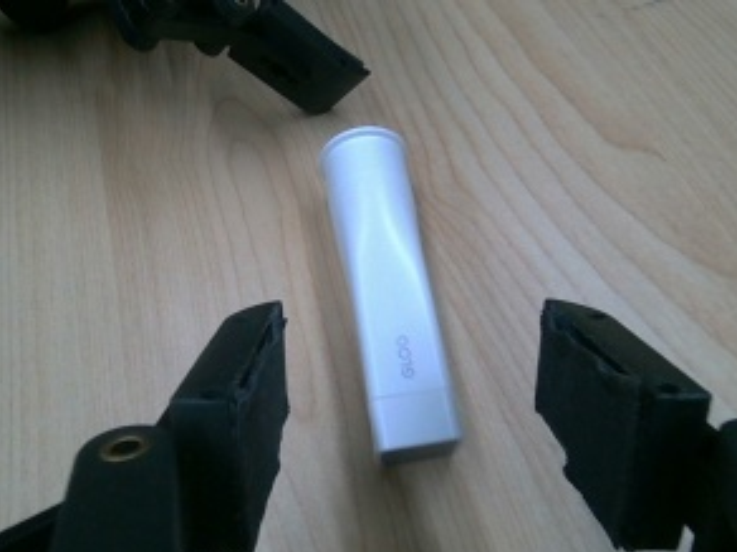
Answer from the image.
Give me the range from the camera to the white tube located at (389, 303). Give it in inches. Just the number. 5
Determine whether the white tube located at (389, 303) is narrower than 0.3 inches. no
